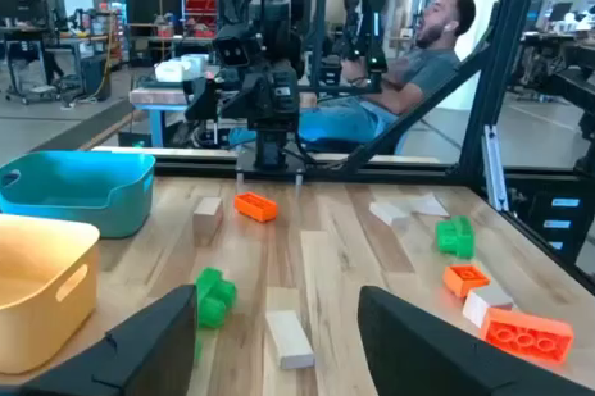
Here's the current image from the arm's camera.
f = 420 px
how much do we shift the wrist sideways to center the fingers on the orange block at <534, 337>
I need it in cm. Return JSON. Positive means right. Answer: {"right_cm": 24.0}
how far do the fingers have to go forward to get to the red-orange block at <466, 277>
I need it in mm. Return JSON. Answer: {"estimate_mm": 305}
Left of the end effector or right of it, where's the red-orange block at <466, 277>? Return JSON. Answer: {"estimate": "right"}
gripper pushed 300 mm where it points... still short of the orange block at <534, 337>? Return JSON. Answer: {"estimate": false}
